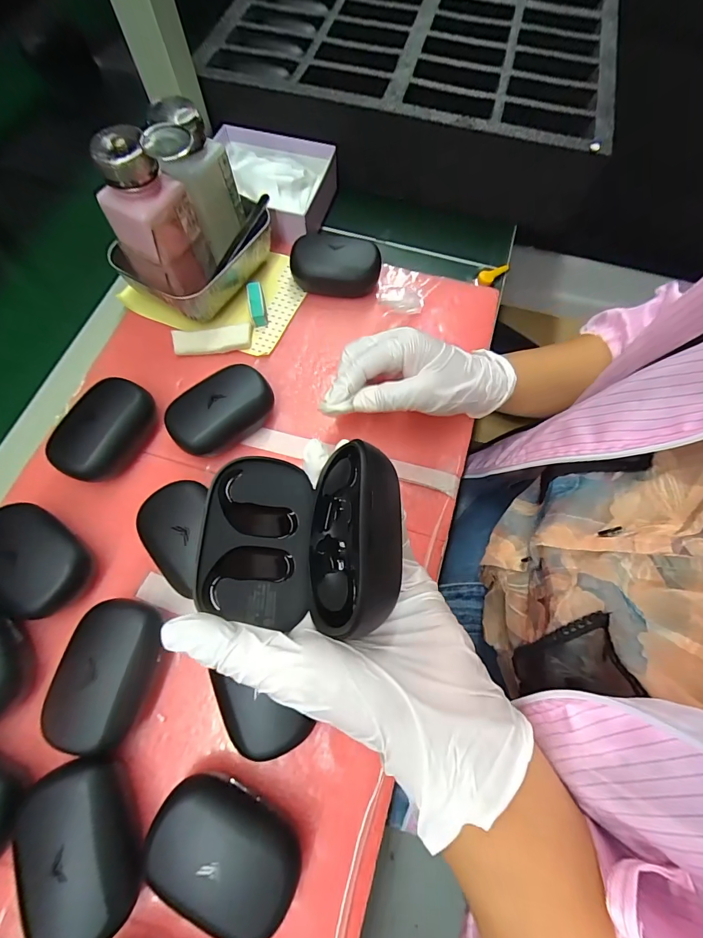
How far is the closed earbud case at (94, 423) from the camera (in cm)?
30.6
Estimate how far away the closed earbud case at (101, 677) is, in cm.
24.9
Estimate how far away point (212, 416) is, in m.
0.297
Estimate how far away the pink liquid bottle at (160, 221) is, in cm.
30.9
